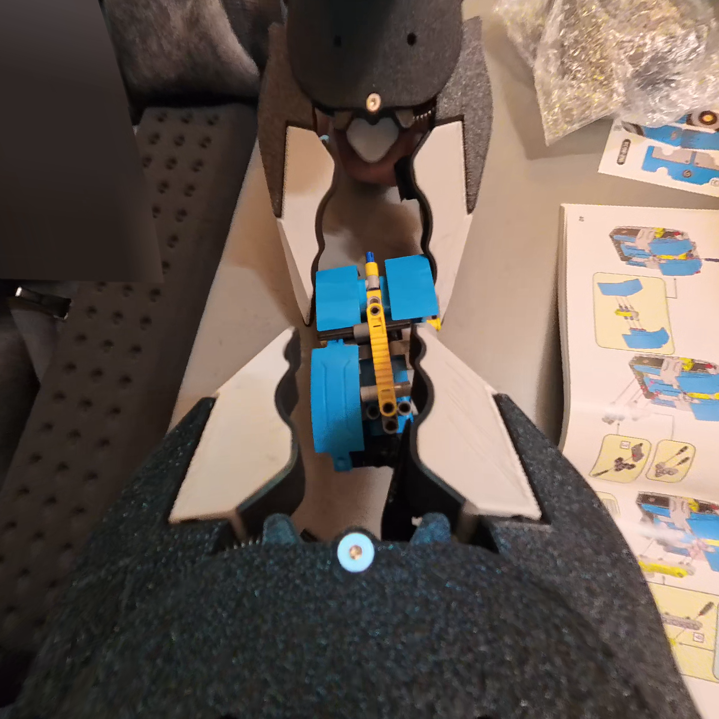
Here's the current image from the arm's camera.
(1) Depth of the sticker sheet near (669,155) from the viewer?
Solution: The camera is 0.210 m from the sticker sheet near (669,155).
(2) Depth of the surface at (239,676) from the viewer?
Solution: The camera is 0.039 m from the surface at (239,676).
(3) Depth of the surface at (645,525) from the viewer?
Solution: The camera is 0.162 m from the surface at (645,525).
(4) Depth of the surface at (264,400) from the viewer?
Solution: The camera is 0.090 m from the surface at (264,400).
